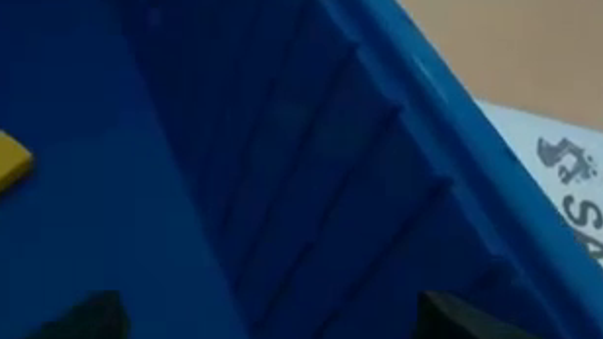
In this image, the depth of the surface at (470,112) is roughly 0.225 meters.
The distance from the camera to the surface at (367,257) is 0.257 meters.
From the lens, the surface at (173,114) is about 0.423 meters away.
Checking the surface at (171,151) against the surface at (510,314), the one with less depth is the surface at (510,314).
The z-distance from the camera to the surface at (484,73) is 0.612 meters.
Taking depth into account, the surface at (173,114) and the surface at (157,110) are 0.027 meters apart.
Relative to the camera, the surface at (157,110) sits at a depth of 0.445 meters.
